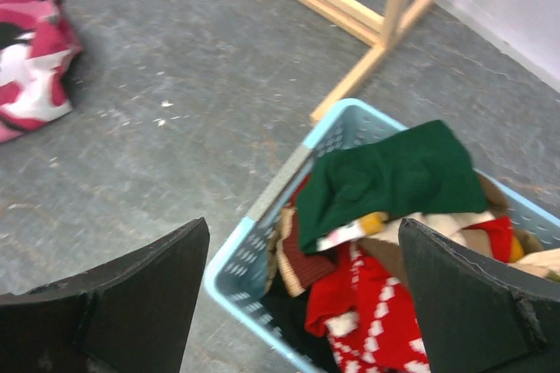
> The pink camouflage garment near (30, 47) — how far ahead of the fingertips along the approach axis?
approximately 27cm
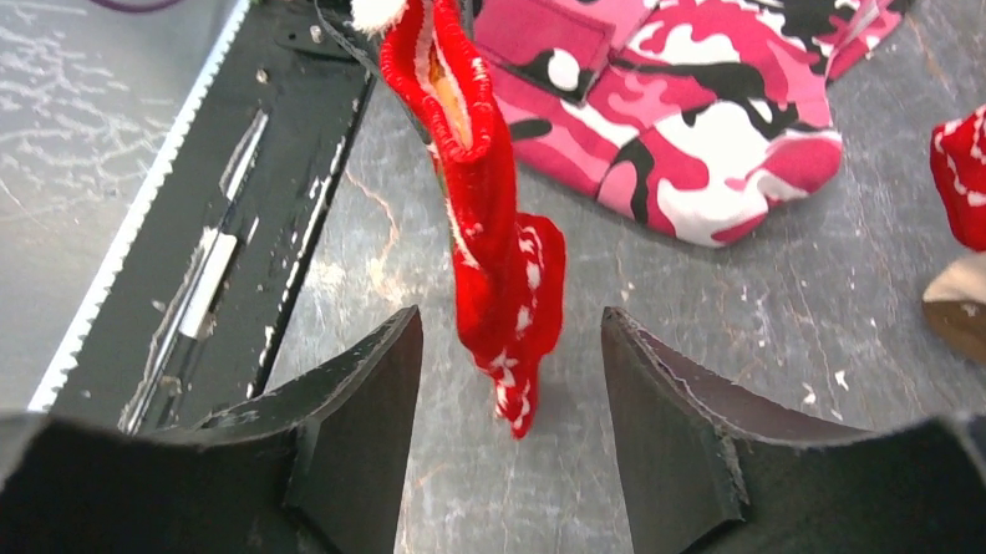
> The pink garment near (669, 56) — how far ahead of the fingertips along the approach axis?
approximately 27cm
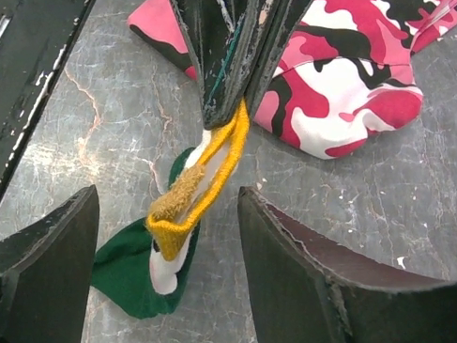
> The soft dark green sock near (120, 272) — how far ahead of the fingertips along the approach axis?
approximately 5cm
